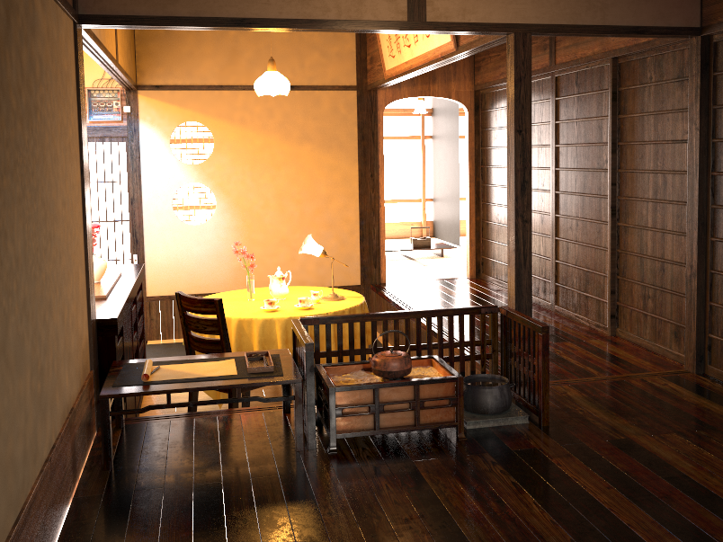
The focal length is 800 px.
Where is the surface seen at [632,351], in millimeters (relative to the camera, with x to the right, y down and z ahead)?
(1816, 541, 5338)

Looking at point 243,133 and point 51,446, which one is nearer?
point 51,446

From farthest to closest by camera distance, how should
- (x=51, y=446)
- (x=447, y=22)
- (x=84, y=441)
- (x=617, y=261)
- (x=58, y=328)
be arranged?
(x=617, y=261) > (x=447, y=22) > (x=84, y=441) > (x=58, y=328) > (x=51, y=446)

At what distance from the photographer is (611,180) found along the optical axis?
5.63 metres

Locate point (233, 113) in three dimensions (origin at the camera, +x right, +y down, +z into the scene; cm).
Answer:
(-126, -155, 782)

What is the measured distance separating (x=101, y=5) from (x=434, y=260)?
6712 mm

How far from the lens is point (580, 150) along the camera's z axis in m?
6.09

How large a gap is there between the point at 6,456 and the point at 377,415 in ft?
5.85

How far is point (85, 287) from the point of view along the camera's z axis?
392cm

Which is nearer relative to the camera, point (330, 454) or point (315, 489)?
point (315, 489)

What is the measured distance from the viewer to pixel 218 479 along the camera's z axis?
11.2 feet

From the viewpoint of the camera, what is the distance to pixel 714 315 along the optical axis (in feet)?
15.4

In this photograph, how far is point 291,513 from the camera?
3085mm

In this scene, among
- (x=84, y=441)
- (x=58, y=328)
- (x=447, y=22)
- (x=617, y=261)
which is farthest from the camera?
(x=617, y=261)

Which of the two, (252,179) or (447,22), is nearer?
(447,22)

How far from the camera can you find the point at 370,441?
3.81 meters

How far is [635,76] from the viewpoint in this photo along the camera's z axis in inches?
210

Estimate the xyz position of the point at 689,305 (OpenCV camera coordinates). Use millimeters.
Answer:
(1984, 206, 4797)

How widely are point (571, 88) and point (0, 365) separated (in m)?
5.03

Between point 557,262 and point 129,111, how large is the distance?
4235mm

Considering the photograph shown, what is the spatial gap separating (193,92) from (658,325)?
4833 millimetres

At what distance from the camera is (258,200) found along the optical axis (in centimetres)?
799

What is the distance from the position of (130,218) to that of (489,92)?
378 centimetres
